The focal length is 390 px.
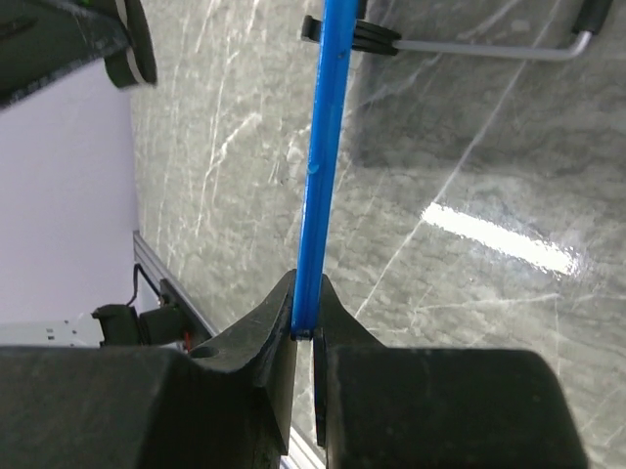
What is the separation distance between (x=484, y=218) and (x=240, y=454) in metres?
0.191

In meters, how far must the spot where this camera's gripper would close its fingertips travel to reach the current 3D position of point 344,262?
0.166

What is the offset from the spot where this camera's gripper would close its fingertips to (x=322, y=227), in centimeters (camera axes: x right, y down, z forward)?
(0.6, -2.0, -5.4)

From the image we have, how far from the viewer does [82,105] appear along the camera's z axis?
2.279 feet

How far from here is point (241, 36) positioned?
382mm

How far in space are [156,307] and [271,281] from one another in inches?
18.98

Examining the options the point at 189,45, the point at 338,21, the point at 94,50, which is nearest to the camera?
the point at 338,21

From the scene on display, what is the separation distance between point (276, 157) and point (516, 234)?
23.1cm

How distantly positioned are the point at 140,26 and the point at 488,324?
0.241 m

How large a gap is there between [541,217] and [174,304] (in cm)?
59.8

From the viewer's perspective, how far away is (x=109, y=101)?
717 mm

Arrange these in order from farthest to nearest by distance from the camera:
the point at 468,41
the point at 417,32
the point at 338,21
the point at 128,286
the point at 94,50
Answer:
the point at 128,286, the point at 417,32, the point at 468,41, the point at 94,50, the point at 338,21

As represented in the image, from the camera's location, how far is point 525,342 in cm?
20.8

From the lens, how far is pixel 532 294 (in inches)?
7.91

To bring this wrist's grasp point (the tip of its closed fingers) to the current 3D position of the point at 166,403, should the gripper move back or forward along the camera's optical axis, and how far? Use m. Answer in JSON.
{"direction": "back", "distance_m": 0.114}

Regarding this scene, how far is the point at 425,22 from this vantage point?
0.735 feet

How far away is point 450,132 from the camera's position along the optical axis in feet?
0.732

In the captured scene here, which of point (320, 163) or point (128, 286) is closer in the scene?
point (320, 163)

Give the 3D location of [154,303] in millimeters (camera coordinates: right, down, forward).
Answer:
(-348, 148, 799)

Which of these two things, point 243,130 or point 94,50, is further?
point 243,130

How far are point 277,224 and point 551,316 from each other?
0.253 metres

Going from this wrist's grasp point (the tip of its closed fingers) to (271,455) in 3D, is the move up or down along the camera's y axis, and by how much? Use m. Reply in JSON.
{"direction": "down", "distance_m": 0.029}

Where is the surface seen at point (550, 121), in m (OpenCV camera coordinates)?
(0.110, -0.053, 0.182)

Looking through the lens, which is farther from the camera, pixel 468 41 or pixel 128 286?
pixel 128 286

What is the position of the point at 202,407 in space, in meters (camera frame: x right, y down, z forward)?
(-0.014, 0.021, 0.045)

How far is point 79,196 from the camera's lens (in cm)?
74.8

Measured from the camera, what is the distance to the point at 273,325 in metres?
0.091
